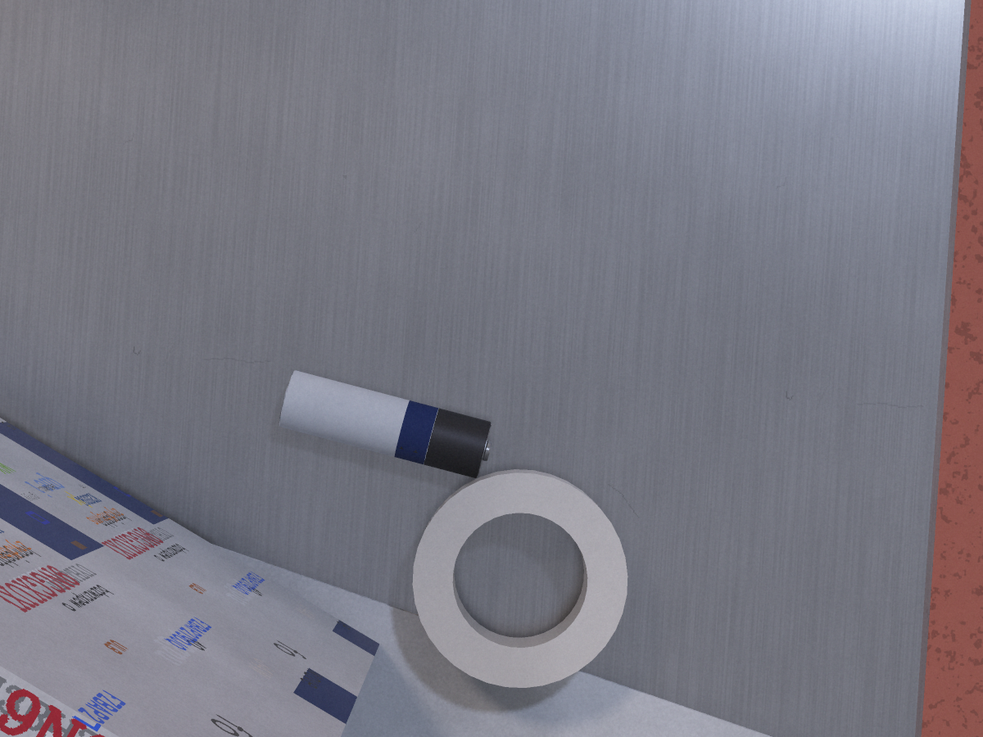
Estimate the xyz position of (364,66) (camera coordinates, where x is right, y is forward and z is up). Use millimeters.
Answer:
(-32, 511, 75)

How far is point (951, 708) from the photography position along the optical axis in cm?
128.5

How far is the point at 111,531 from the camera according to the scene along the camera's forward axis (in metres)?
0.444

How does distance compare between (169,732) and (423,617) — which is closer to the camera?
(169,732)

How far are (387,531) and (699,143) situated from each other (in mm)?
123

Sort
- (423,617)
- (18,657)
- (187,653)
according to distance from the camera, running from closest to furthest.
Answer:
(18,657) → (187,653) → (423,617)

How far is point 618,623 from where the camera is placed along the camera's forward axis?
489 mm

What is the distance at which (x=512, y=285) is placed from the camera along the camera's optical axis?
51.1 centimetres

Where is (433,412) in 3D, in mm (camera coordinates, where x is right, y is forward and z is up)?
(-14, 499, -11)

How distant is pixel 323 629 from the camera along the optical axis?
1.575 ft

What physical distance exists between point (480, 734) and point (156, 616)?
0.143m

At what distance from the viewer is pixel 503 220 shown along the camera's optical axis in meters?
0.511

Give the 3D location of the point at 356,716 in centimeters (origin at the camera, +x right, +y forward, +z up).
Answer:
(-3.3, 50.8, -8.6)

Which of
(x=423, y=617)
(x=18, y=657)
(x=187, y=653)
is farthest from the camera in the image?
(x=423, y=617)

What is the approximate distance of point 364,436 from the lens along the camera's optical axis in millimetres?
497

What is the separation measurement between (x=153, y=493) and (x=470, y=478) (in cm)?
7.8

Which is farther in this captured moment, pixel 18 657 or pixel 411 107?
pixel 411 107

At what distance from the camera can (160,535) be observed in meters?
0.477

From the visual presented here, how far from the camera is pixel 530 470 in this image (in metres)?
0.506

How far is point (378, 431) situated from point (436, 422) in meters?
0.014

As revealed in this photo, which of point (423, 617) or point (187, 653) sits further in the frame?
point (423, 617)

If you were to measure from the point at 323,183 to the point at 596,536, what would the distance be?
11.1cm

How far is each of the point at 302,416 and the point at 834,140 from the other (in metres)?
0.148
